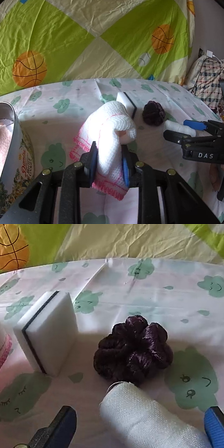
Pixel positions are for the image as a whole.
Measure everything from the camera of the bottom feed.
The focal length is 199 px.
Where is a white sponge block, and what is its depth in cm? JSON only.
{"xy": [46, 337], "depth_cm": 14.4}
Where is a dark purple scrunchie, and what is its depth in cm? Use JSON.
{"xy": [134, 353], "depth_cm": 14.9}
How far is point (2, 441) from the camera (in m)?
0.124
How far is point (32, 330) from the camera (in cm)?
13.1
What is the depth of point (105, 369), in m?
0.152
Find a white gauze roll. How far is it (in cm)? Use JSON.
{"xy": [157, 431], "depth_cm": 10.2}
